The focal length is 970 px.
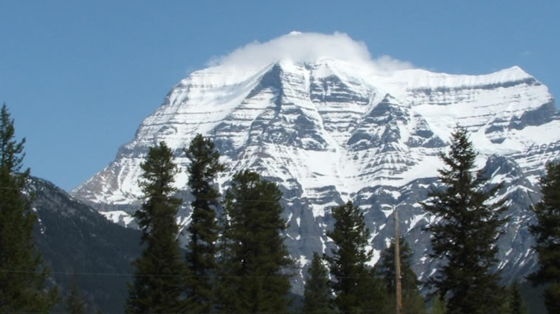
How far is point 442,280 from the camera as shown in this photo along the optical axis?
48.3 metres

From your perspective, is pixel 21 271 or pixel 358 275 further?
pixel 358 275

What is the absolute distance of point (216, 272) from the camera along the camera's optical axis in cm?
5330

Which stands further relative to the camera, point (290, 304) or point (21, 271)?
point (290, 304)

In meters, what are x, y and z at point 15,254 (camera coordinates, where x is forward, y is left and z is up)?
(39.47, 10.83, -4.00)

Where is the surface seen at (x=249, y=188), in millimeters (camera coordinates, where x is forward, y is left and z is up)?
(57326, 1805, -1850)

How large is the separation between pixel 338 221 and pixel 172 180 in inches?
819

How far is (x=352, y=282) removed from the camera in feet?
219

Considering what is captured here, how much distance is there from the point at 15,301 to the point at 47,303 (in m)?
1.32

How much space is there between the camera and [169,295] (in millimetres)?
49031

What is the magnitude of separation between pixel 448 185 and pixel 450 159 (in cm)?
177

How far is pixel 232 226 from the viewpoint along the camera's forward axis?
5542cm

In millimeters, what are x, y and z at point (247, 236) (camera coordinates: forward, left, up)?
(54910, 1856, -4511)

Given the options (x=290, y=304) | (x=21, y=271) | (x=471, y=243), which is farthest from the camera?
(x=290, y=304)

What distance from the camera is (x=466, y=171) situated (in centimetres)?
4922

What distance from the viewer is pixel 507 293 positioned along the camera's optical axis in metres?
49.1

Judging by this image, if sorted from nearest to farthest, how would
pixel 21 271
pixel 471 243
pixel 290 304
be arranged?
pixel 21 271 → pixel 471 243 → pixel 290 304

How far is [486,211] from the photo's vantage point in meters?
48.1

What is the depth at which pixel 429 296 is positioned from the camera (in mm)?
47946

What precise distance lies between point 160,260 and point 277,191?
43.3 ft

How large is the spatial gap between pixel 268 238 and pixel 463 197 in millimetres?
13010

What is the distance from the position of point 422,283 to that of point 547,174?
11.2 metres

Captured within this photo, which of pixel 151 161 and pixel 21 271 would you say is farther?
pixel 151 161
